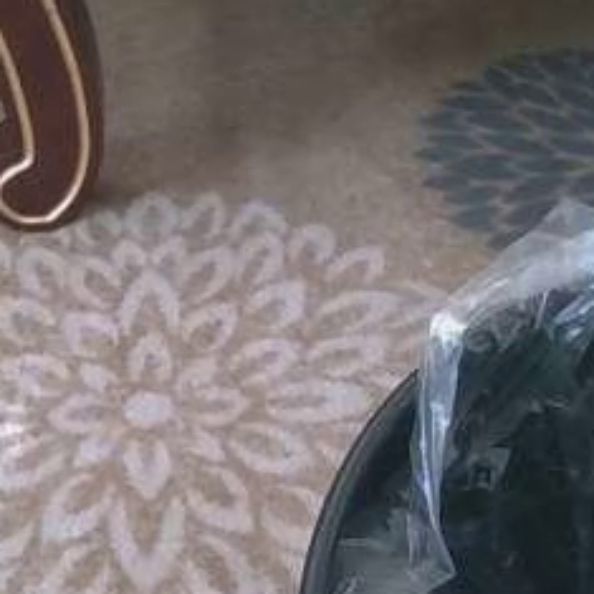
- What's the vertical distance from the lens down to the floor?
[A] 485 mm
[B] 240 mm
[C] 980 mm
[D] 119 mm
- A
